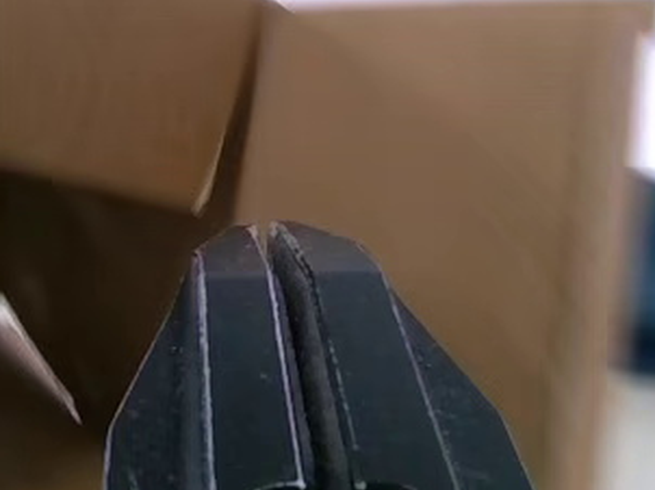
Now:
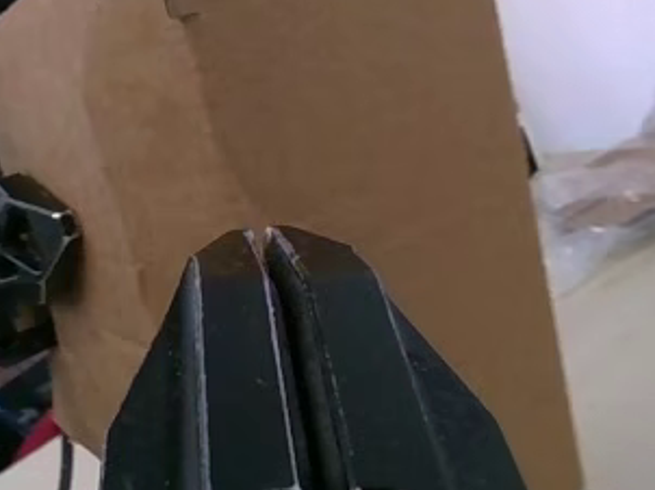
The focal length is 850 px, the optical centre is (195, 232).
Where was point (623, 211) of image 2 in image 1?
hidden
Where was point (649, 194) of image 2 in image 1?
hidden
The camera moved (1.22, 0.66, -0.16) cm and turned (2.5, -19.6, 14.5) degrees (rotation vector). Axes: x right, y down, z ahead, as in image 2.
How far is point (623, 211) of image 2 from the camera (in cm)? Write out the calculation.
In image 1: hidden, so can't triangulate
Estimated depth ~ 61.5 cm
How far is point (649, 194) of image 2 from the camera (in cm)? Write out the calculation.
In image 1: hidden, so can't triangulate
Estimated depth ~ 61.8 cm
